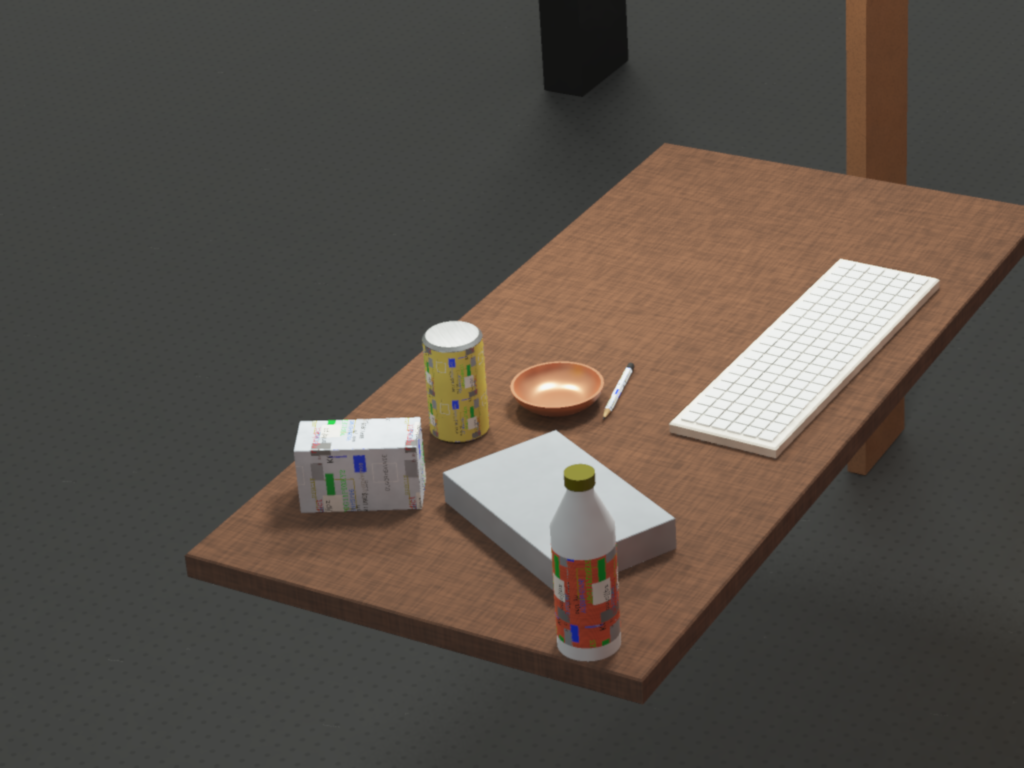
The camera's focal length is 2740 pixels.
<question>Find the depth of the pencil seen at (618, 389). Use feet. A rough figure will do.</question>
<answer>Approx. 10ft.</answer>
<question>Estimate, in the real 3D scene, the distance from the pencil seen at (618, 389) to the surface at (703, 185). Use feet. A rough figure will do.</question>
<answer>Approx. 2ft.</answer>
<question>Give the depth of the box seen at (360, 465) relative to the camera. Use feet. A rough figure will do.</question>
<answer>Approx. 9ft.</answer>
